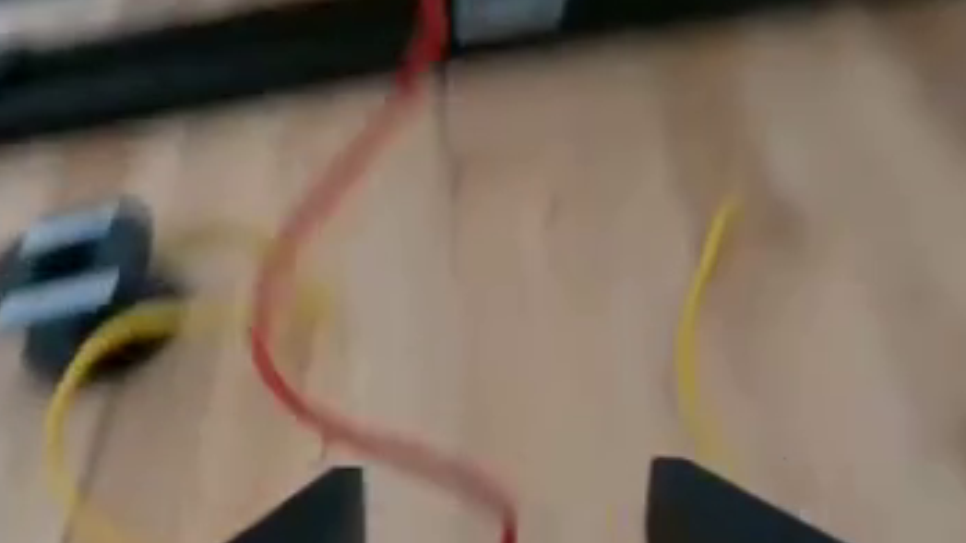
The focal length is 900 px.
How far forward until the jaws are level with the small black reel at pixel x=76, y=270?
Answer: That'd be 0.226 m.
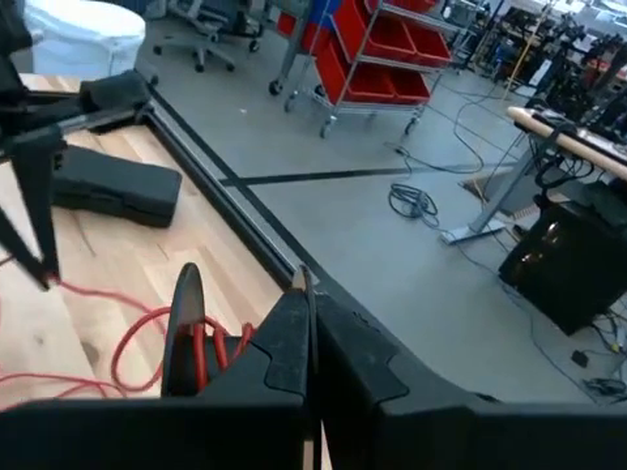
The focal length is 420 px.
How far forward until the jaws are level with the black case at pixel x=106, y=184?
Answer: That'd be 0.387 m.
